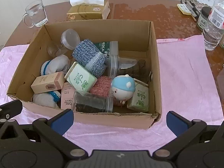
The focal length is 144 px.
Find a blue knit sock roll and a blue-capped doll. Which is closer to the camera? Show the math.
Blue knit sock roll: at (88, 57), depth ≈ 30.0 cm
Blue-capped doll: at (123, 87), depth ≈ 25.7 cm
Comparison: 25.7 < 30.0
Closer: blue-capped doll
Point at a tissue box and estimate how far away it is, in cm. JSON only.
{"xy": [88, 7], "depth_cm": 43.9}
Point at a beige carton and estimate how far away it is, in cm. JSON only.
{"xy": [48, 83], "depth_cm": 29.0}
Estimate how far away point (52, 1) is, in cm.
106.4
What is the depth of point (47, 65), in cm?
34.2
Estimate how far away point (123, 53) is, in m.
0.391
